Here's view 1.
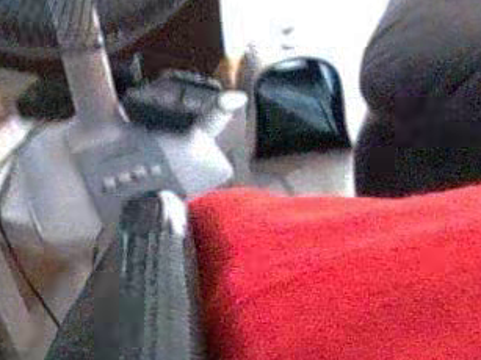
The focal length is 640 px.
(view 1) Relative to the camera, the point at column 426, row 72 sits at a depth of fifty-three centimetres.
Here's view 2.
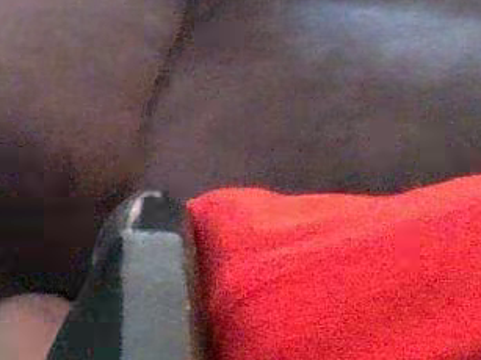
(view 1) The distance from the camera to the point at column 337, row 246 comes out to seven centimetres.
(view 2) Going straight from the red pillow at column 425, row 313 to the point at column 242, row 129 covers fifty-five centimetres.
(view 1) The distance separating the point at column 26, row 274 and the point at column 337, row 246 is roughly eighty-five centimetres.
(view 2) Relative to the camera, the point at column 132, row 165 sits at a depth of fifty-eight centimetres.
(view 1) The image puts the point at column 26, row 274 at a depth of eighty-six centimetres.
